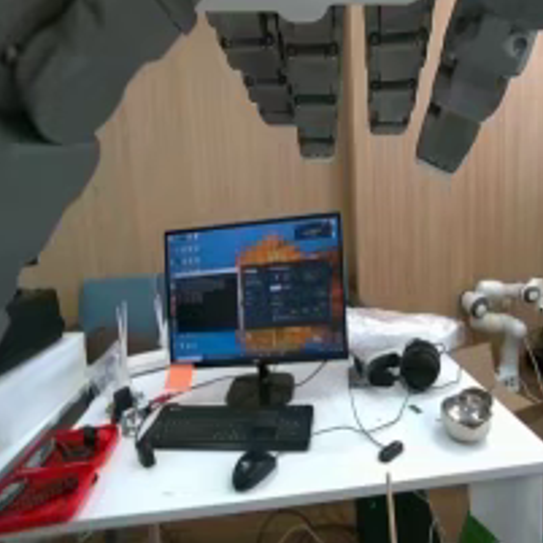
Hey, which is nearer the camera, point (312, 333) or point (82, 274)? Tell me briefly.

Of the two, point (312, 333) and point (82, 274), the one nearest the camera is point (312, 333).

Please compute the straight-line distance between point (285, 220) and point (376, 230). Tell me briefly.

The actual distance between point (285, 220) and point (376, 230) is close to 5 feet.

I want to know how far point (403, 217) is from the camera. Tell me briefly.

The estimated depth of point (403, 217) from the camera is 8 feet.

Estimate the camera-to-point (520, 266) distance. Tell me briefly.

Point (520, 266) is at a depth of 9 feet.

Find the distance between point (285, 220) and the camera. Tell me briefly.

Along the camera's viewing axis, point (285, 220) is 4 feet out.

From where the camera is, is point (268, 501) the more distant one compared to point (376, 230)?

No.

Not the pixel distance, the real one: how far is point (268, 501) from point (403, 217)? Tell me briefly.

In the real scene, point (268, 501) and point (403, 217) are separated by 7 feet, point to point.

